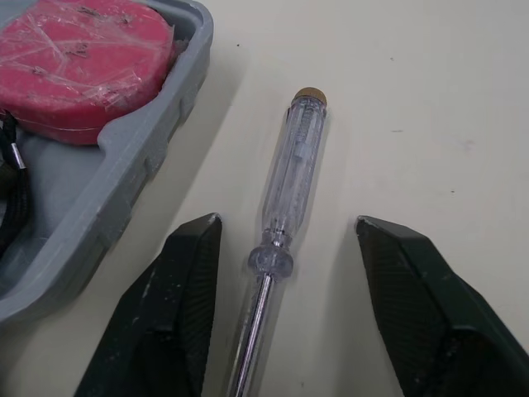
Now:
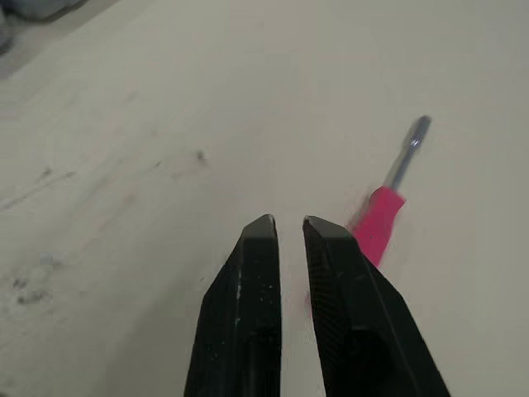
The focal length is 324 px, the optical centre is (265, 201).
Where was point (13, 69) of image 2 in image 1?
out of view
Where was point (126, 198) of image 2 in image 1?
out of view
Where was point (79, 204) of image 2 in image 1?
out of view
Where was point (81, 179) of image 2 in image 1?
out of view
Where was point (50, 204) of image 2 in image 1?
out of view
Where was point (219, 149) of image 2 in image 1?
out of view
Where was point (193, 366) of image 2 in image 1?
on the gripper
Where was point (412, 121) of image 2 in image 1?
out of view
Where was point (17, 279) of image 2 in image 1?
out of view
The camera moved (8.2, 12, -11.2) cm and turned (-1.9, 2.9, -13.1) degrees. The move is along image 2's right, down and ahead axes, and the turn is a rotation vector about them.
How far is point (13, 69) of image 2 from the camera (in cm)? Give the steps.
Match in image 1: out of view, so can't triangulate
Depth by eye ≈ 18.4 cm
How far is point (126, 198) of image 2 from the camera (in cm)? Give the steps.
Match in image 1: out of view, so can't triangulate
Depth by eye ≈ 17.1 cm
